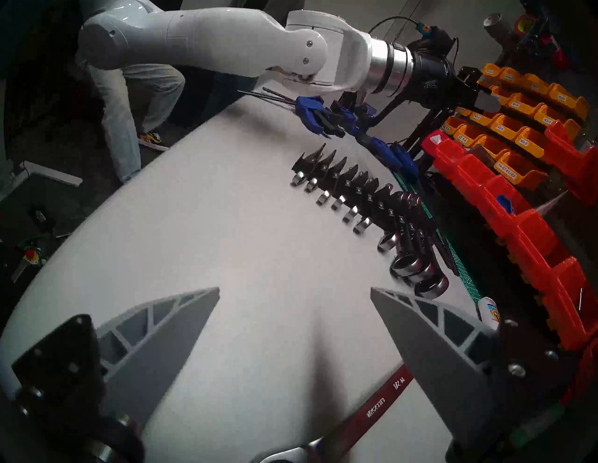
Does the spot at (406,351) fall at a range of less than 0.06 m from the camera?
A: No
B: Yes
A
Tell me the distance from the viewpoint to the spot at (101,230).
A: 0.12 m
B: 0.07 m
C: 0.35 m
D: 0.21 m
A
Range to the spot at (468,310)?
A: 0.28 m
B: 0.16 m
A
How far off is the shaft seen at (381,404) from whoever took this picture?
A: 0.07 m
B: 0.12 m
B
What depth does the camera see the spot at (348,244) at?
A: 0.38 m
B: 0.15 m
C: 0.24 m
C
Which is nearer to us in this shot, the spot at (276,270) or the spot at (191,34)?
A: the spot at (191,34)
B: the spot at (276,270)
B
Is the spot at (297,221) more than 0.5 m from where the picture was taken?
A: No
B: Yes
A
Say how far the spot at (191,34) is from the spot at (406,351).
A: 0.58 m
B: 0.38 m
B
